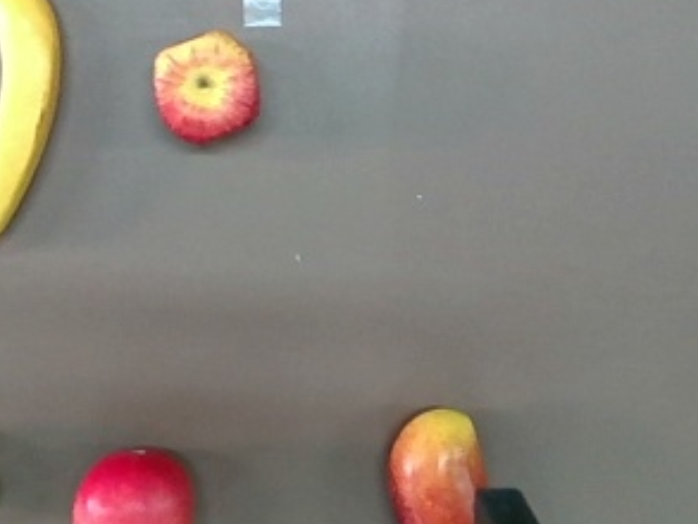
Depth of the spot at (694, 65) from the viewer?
61.7 cm
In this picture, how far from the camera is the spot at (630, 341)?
64.4 cm
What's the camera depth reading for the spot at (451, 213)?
61.8 cm
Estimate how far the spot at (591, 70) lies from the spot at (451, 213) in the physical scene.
13.1 cm
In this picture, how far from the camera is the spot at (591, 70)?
61.1 cm
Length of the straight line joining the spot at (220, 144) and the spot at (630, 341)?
30.4 cm
